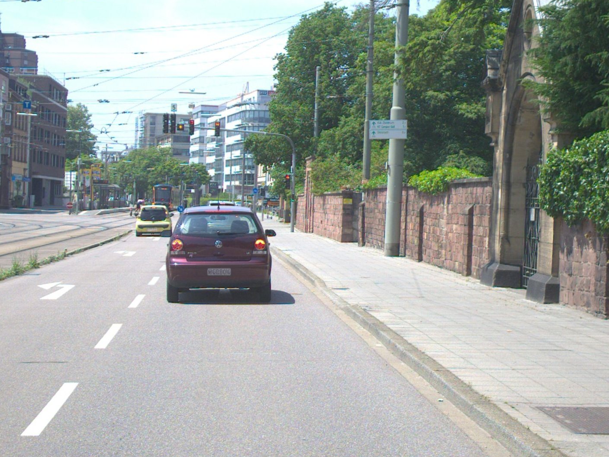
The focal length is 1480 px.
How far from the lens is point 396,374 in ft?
43.1

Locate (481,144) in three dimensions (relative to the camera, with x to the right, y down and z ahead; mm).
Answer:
(9410, -4448, 79039)

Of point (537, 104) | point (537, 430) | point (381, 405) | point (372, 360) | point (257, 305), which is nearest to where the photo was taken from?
point (537, 430)

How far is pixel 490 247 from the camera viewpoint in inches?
1126

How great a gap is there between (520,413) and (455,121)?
227 feet

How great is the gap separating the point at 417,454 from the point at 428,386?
3.38 m

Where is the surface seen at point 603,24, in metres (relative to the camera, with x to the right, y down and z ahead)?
(3.82, -2.59, 19.02)

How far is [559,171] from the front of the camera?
21.2 m

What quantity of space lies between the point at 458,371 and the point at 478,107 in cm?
6415

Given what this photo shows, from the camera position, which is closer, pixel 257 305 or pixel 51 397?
pixel 51 397

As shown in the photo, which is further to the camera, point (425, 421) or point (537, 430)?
point (425, 421)

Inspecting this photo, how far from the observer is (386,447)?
928 cm

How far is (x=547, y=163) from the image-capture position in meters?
25.7

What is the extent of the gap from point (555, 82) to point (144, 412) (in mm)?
12182

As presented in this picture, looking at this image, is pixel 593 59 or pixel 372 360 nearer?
pixel 372 360

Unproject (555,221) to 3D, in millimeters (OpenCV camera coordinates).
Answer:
(3801, -107, 22461)

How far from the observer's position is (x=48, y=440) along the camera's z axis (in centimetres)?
934

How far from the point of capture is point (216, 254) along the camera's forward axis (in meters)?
21.8

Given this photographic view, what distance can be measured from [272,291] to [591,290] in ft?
20.3

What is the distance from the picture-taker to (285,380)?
1259cm

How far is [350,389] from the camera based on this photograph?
12.1 meters

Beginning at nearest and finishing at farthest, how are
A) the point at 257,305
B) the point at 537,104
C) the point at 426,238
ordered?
the point at 257,305 < the point at 537,104 < the point at 426,238

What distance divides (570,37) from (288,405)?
438 inches
